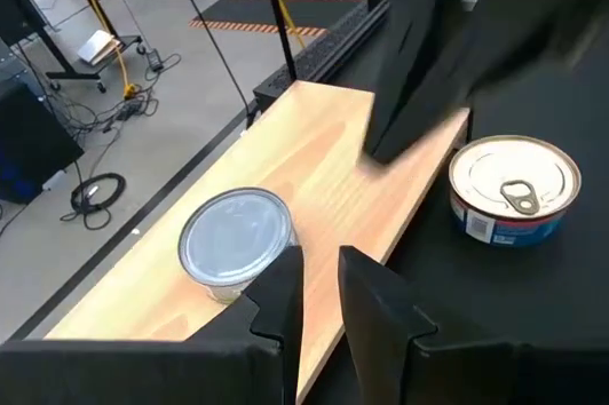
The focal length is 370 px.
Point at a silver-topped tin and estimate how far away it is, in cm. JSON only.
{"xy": [237, 236], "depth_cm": 26.5}
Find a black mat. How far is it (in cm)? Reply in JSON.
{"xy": [588, 278], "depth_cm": 25.6}
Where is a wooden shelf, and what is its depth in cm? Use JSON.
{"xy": [342, 181], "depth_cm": 31.8}
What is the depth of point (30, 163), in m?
1.97
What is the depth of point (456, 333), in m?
0.06
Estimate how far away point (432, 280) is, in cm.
28.5
